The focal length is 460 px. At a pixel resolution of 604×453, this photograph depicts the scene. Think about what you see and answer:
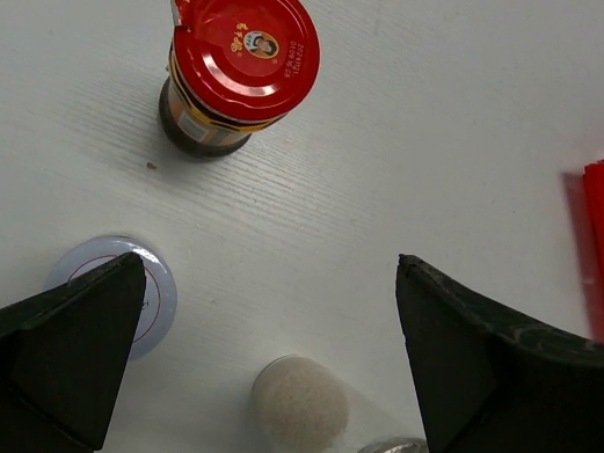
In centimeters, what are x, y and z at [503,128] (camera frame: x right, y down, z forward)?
(18.3, -8.9, 41.5)

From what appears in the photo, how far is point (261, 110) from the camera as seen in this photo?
0.196 metres

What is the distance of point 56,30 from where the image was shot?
11.24 inches

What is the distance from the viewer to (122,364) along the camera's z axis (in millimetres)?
129

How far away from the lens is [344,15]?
1.178 ft

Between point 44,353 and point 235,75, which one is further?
point 235,75

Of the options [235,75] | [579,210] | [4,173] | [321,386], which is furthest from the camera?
[579,210]

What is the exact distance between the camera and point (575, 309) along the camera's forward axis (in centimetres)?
44.5

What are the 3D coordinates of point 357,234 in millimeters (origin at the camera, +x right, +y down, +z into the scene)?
(44, 6, 363)

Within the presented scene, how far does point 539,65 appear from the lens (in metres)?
0.431

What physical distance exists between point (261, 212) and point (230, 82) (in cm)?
15.4

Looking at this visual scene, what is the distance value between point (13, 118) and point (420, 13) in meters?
0.323

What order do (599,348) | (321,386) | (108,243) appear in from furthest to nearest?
(321,386) > (108,243) > (599,348)

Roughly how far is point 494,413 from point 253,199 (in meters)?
0.266

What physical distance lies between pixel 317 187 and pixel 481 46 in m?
0.207

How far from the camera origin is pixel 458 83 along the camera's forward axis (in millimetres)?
398

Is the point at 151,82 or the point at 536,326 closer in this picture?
the point at 536,326

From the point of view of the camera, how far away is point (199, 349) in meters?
0.320

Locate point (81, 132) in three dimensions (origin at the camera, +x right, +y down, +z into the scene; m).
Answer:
(-0.145, -0.062, 0.291)

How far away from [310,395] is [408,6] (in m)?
0.321

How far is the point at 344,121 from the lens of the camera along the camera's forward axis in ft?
1.179

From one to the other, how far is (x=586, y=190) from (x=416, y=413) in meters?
0.260

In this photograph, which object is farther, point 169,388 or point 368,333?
point 368,333
